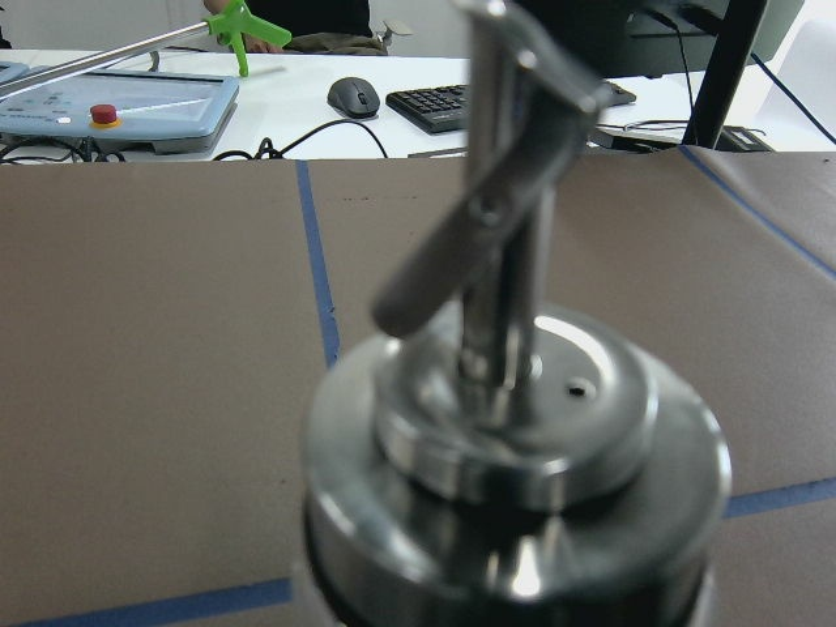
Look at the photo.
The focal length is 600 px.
Q1. check: width of the mouse < 10 cm?
A1. Yes

Q2. Tell me which of the pendant and the keyboard sits nearer to the lens.
A2. The pendant

